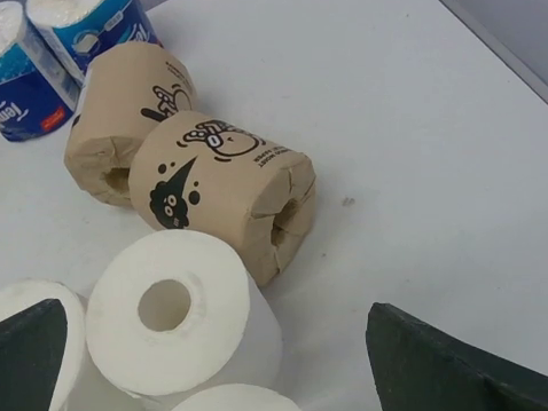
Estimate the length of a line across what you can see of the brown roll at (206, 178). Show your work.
True span ≈ 14.4 cm
Opposite edges: (143, 144), (306, 233)
Apparent span = √((306 − 143)² + (233 − 144)²) = 186 px
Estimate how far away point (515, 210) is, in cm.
37.4
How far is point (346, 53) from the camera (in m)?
0.50
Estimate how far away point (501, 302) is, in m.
0.35
